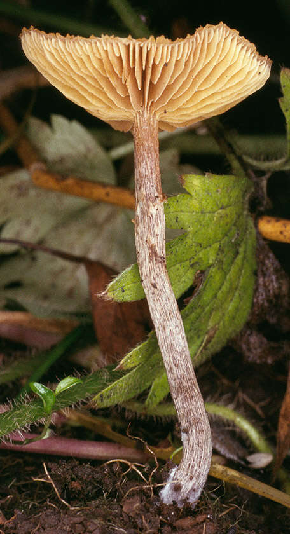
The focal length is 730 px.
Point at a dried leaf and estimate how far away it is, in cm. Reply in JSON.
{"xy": [114, 316], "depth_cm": 11.3}
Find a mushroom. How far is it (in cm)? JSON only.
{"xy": [143, 110], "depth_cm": 9.9}
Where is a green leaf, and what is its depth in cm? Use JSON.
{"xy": [188, 264], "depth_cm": 10.2}
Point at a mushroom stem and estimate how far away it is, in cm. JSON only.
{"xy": [168, 316], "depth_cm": 9.6}
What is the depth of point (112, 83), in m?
0.09
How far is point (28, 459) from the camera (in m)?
0.10
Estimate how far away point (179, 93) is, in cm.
9.8
